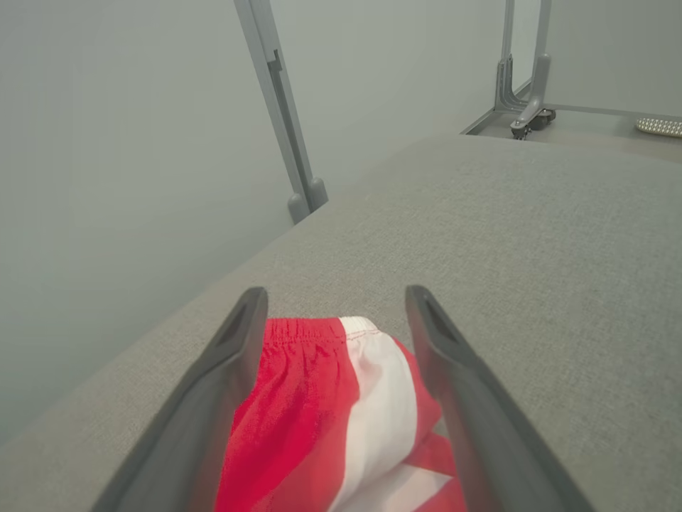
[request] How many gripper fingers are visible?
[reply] Two
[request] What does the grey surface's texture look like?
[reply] Finely speckled, like woven fabric
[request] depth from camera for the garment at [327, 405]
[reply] About 13.7cm.
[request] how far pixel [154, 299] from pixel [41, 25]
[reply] About 39.4cm, straight-line.
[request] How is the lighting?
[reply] The lighting is soft and even, with a slightly hazy, washed-out look.
